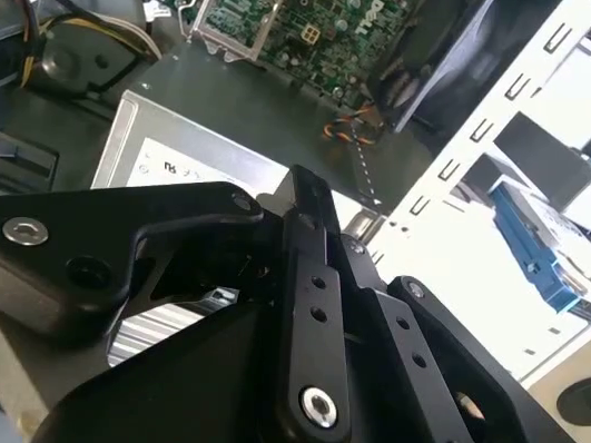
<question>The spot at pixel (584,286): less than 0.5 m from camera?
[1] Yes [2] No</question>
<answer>1</answer>
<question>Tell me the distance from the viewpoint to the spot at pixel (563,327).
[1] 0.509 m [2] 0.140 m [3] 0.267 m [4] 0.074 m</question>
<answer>1</answer>
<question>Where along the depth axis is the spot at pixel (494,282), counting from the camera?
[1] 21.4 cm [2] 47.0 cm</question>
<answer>2</answer>
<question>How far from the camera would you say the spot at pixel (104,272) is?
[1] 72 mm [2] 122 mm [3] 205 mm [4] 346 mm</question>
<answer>1</answer>
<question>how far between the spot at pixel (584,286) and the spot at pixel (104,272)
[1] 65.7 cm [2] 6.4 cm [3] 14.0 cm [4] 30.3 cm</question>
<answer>4</answer>
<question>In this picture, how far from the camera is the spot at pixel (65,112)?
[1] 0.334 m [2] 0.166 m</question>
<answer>1</answer>
